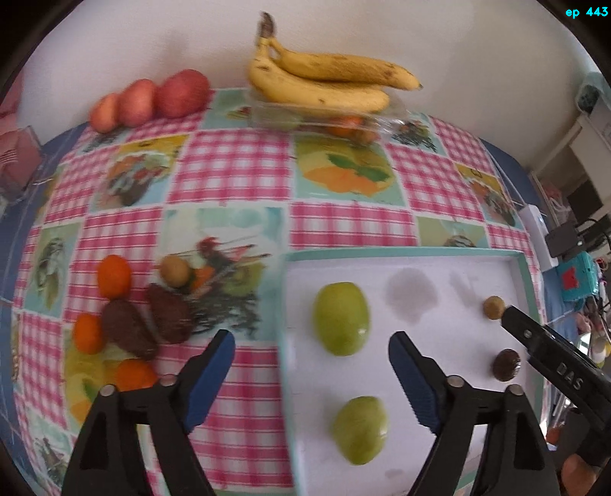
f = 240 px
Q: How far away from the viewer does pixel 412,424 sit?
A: around 6.0 inches
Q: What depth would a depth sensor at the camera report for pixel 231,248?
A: around 7.4 inches
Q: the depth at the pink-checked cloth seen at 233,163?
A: around 8.5 inches
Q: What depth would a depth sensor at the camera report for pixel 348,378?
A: around 6.4 inches
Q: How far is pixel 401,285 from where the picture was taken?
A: around 7.7 inches
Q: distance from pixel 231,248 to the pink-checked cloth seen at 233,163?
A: around 3.8 inches
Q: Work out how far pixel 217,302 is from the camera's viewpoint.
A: around 6.8 inches
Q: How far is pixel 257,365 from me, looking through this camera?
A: around 6.3 inches
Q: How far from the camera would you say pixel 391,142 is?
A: around 10.8 inches
